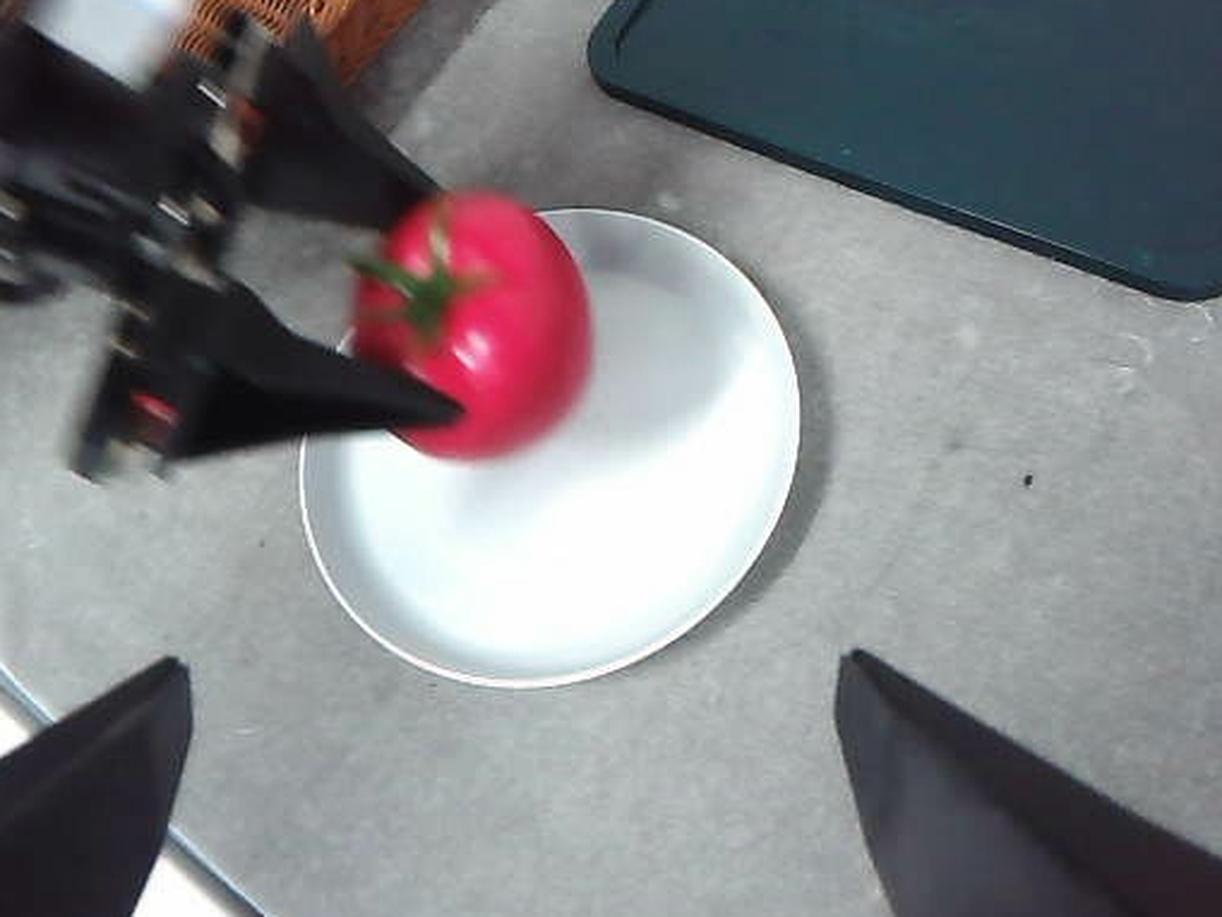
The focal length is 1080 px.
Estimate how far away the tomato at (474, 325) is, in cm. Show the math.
Physical size ≈ 7.3 cm
Edges: (413, 212), (536, 437)
Apparent size = √((536 − 413)² + (437 − 212)²) = 256 px
Depth = focal length × physical size / apparent size = 1080 × 7.3 / 256 = 30.8 cm
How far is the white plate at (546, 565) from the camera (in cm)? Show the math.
Physical size ≈ 18.1 cm
Edges: (383, 645), (755, 291)
Apparent size = √((755 − 383)² + (645 − 291)²) = 514 px
Depth = focal length × physical size / apparent size = 1080 × 18.1 / 514 = 38.0 cm
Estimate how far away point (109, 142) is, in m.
0.254
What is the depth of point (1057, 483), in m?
0.345
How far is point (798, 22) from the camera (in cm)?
44.3
